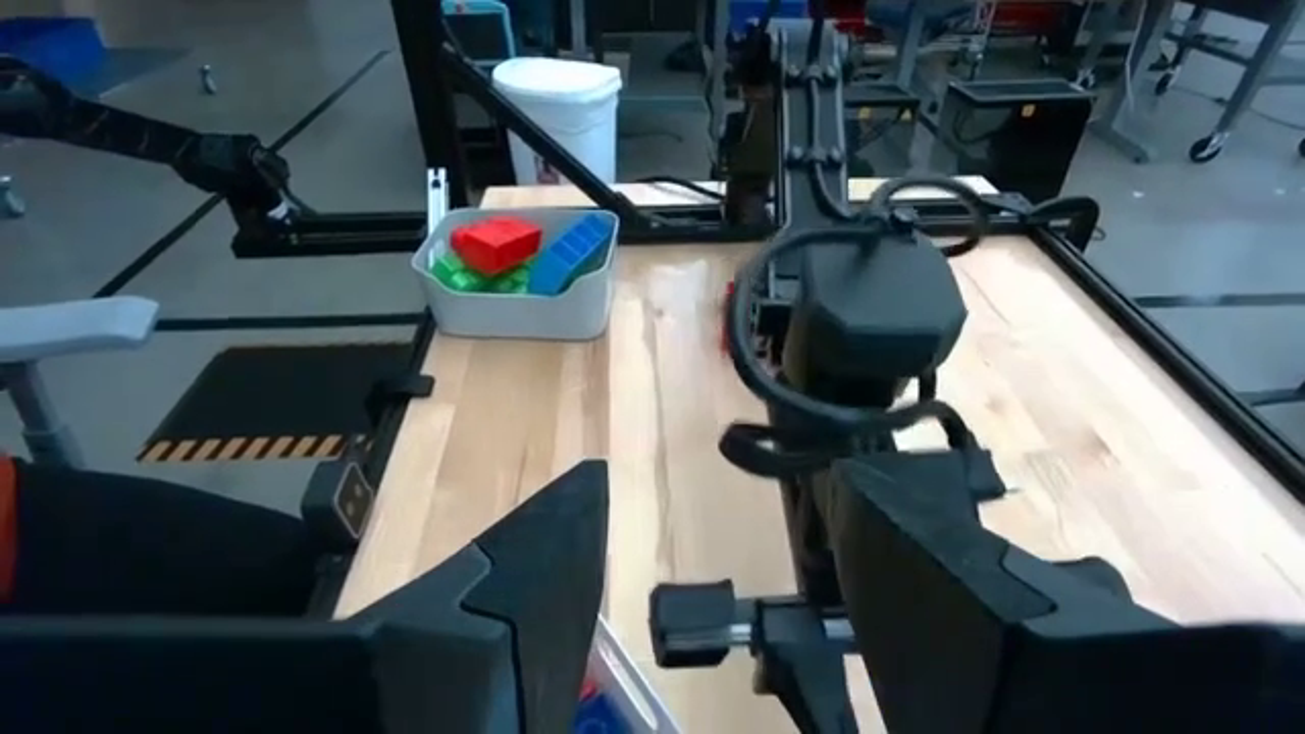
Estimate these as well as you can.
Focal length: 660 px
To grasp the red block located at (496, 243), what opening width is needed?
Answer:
Roughly 0.085 m.
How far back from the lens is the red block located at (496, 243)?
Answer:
Roughly 0.656 m.
